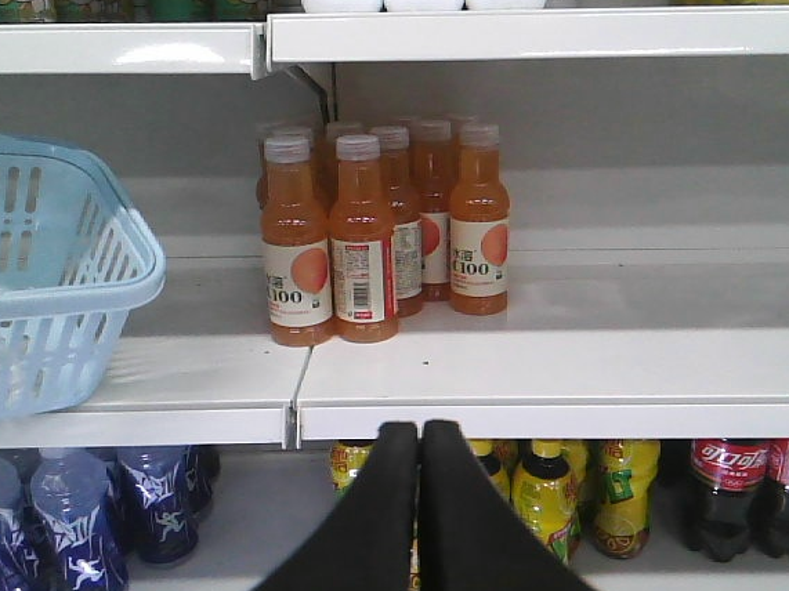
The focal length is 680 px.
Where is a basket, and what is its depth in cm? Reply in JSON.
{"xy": [69, 256], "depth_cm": 64.7}
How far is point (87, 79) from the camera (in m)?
0.803
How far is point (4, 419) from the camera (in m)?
0.566
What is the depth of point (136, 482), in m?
0.758
